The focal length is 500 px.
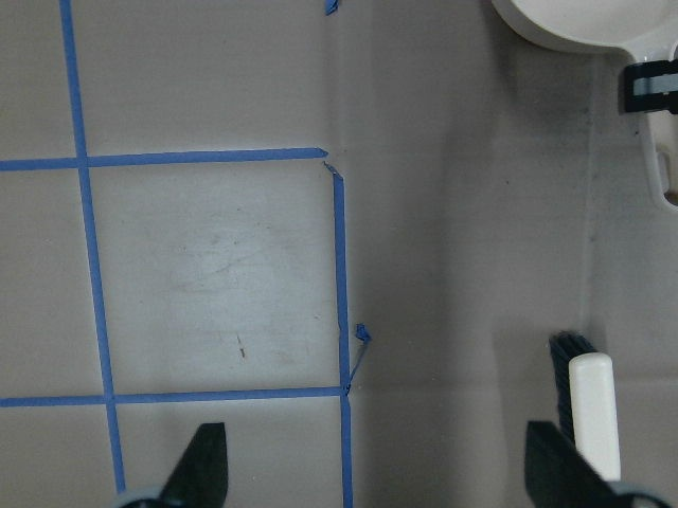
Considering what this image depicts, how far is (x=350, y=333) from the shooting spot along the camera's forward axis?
482 mm

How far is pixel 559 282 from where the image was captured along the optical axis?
18.82 inches

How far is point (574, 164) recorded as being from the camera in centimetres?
45.8

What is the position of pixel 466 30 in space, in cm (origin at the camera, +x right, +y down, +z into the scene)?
(10.4, -19.6, 43.4)

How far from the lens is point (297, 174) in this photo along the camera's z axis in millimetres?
456

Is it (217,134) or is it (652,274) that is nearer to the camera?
(217,134)

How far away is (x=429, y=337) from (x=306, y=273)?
0.135 m

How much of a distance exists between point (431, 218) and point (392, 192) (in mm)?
45

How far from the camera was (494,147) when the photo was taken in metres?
0.454

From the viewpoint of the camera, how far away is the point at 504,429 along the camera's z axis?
1.651ft

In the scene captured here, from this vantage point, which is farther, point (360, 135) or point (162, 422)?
point (162, 422)

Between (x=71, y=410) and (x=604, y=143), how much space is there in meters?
0.574

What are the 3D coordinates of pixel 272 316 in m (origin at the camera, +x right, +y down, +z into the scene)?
(-0.072, 0.061, 0.479)

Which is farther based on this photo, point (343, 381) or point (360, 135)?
point (343, 381)

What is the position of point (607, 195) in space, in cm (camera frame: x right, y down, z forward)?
(24.4, -5.5, 46.4)

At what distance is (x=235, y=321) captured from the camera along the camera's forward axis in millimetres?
480

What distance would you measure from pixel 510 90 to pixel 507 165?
6.7 cm

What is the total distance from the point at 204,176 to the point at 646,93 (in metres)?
0.351

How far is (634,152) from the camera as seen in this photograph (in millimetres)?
457

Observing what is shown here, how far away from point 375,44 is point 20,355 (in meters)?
0.449

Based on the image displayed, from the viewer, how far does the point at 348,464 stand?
506 millimetres
